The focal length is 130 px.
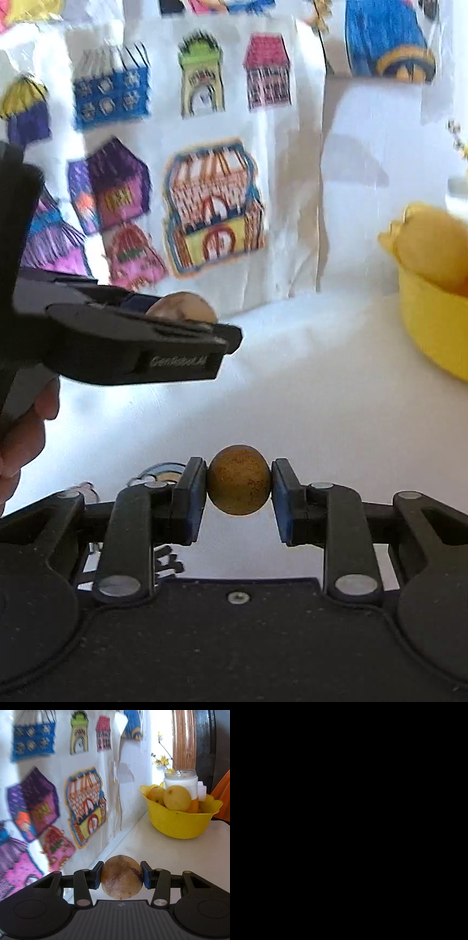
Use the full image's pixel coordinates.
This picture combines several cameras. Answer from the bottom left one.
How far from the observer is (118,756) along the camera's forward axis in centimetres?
23.6

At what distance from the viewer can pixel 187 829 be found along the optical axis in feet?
0.851

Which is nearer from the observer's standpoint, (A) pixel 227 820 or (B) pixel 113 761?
(B) pixel 113 761

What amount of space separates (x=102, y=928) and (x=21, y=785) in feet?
0.426

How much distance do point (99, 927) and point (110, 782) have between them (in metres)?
0.214

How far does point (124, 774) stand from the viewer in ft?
0.884

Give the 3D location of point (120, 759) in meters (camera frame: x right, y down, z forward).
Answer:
(0.011, -0.134, 0.244)

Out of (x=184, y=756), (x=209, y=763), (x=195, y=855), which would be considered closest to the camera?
(x=195, y=855)

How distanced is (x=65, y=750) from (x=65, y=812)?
0.254 ft

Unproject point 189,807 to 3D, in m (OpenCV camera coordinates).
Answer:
(0.162, -0.040, 0.253)

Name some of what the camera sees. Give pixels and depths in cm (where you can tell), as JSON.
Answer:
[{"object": "large brown-spotted yellow fruit", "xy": [121, 878], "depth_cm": 10.7}, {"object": "glass jar", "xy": [182, 780]}, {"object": "yellow bowl", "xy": [179, 823], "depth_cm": 25.4}]

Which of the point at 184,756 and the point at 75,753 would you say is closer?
the point at 75,753

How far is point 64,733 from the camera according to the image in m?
0.120

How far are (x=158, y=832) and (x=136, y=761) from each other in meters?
0.190

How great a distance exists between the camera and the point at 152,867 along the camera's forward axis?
24.3 cm

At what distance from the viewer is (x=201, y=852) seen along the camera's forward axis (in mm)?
254

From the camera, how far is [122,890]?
0.346 ft

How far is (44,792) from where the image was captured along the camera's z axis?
0.124 meters
